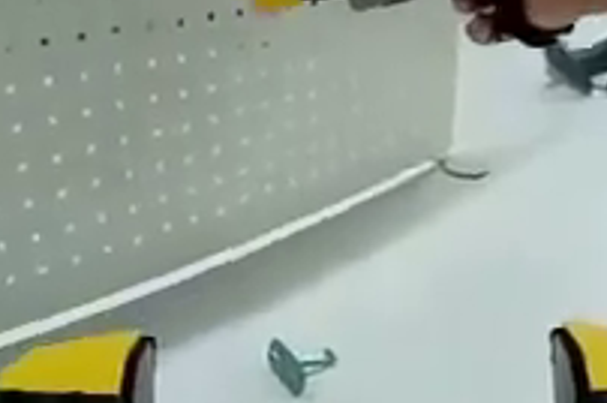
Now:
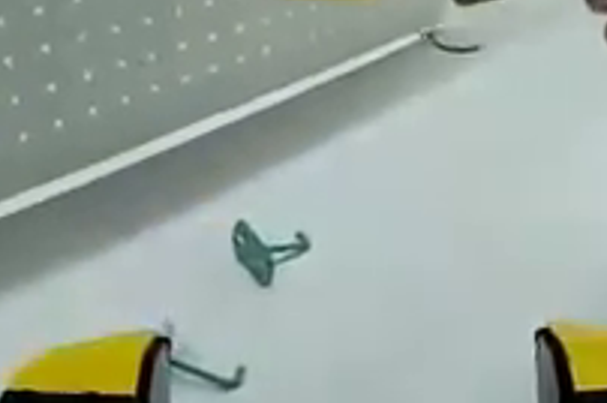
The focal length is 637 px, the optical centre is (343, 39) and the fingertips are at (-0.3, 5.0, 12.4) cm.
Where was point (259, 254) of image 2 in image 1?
[292, 367]
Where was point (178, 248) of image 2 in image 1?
[218, 362]
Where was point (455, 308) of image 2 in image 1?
out of view
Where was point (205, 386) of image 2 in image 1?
out of view
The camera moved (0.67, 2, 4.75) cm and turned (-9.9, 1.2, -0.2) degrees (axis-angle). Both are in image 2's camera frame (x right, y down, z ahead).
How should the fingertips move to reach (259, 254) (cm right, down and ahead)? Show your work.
In image 1: (292, 367)
Lens distortion: too large to triangulate
Depth by eye ≈ 32.3 cm
Right of the camera ≈ -4.4 cm
Down from the camera ≈ 11.4 cm
Offset = (right, down, depth) - fingertips = (-4.4, 11.4, 32.3) - (-0.3, 5.0, 12.4) = (-4.1, 6.4, 19.9) cm
Between the fingers? no
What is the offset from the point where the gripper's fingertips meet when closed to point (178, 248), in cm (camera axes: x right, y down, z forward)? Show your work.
In image 1: (218, 362)
Lens distortion: too large to triangulate
Depth by eye ≈ 34.9 cm
Right of the camera ≈ -9.6 cm
Down from the camera ≈ 12.1 cm
Offset = (right, down, depth) - fingertips = (-9.6, 12.1, 34.9) - (-0.3, 5.0, 12.4) = (-9.3, 7.1, 22.5) cm
Between the fingers? no
